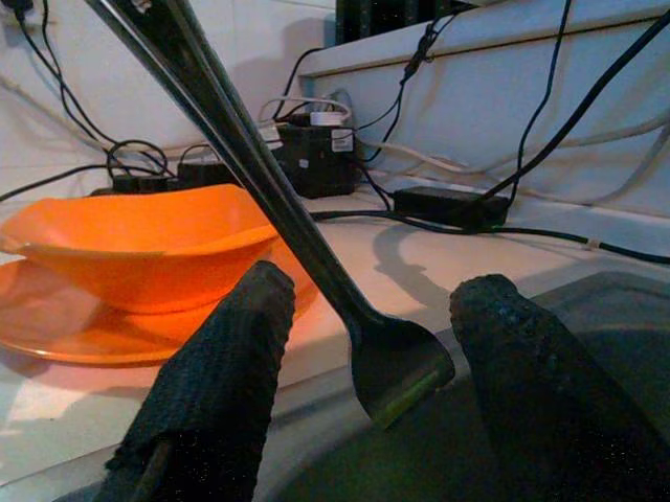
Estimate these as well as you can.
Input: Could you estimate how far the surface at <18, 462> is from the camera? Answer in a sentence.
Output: The surface at <18, 462> sits about 16.9 centimeters away.
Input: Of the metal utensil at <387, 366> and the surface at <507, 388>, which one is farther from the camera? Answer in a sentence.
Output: That would be the metal utensil at <387, 366>.
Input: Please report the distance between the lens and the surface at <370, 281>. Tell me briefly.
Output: Maybe 34.1 centimeters.
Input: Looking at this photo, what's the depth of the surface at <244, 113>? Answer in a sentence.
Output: The surface at <244, 113> sits about 7.5 centimeters away.
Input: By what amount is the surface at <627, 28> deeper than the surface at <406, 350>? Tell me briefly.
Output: Roughly 24.1 centimeters farther from the camera.
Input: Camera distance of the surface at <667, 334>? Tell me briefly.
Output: 26.7 centimeters.
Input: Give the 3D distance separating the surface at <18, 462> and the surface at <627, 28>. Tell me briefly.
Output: Roughly 48.7 centimeters in a straight line.
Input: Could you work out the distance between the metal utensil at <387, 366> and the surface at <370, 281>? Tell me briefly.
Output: Looks like 23.7 centimeters.
